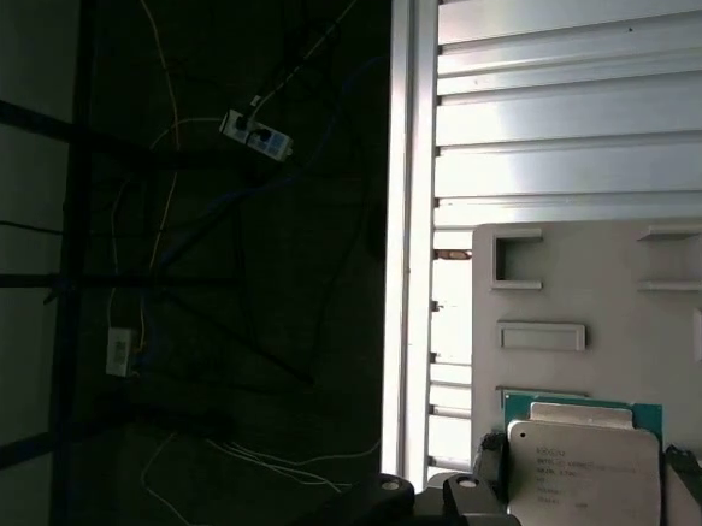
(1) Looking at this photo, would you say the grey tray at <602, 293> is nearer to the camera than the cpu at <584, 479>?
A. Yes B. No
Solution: B
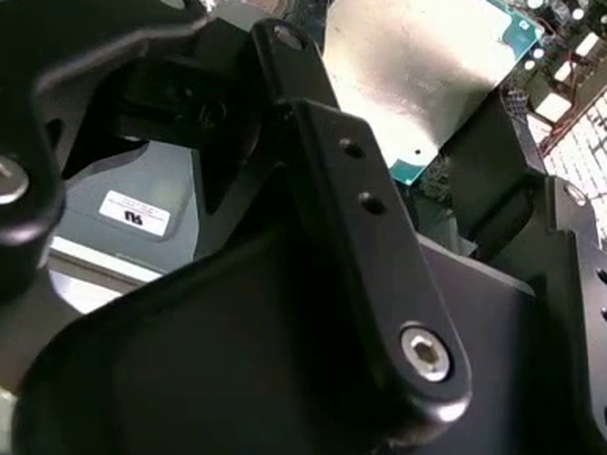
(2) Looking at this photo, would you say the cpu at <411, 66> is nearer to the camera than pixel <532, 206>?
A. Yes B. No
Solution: B
